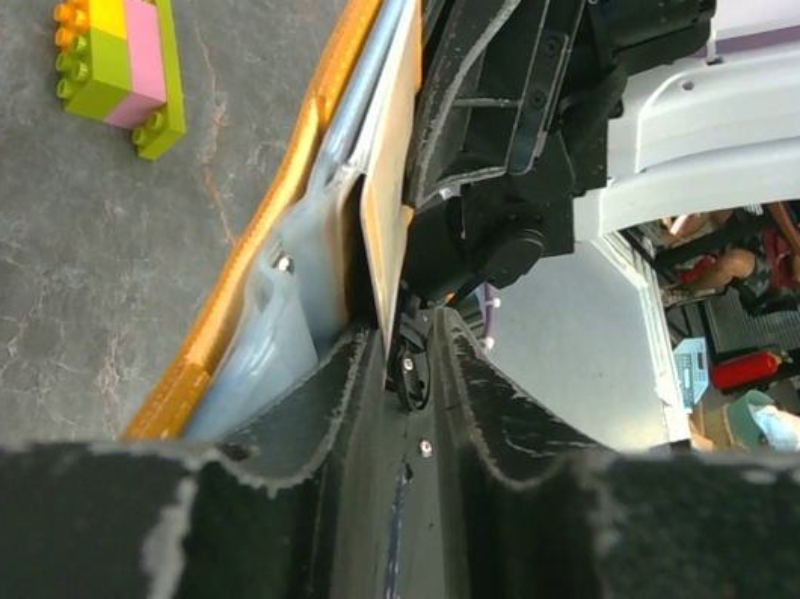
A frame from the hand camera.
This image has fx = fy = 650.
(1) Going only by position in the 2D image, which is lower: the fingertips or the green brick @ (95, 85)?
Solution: the fingertips
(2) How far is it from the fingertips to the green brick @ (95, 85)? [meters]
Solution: 0.241 meters
